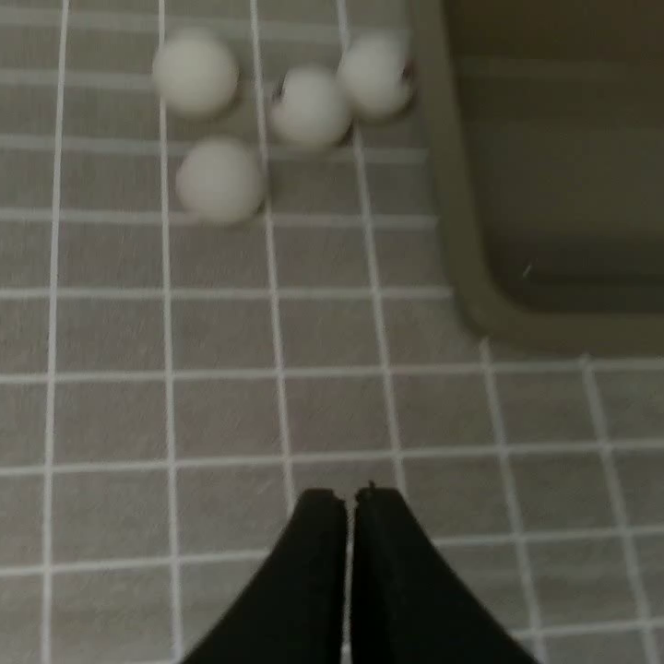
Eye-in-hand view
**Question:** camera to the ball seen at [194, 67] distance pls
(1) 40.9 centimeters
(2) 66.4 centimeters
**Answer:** (1) 40.9 centimeters

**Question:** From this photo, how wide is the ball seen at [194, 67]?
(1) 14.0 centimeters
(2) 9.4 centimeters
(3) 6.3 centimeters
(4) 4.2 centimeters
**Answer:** (4) 4.2 centimeters

